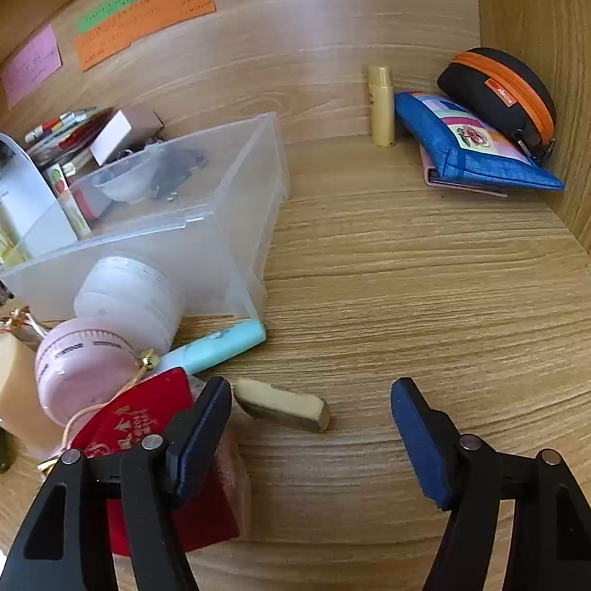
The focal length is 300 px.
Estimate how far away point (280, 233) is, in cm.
22.4
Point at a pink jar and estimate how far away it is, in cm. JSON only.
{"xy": [83, 370], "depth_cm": 10.4}
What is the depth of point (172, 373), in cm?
11.9
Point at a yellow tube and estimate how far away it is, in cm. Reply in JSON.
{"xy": [382, 105], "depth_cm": 26.4}
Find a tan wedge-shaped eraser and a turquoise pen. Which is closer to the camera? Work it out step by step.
Tan wedge-shaped eraser: at (283, 406), depth ~ 11.8 cm
Turquoise pen: at (218, 346), depth ~ 14.7 cm
Depths: 11.8 < 14.7
Answer: tan wedge-shaped eraser
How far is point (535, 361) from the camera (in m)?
0.13
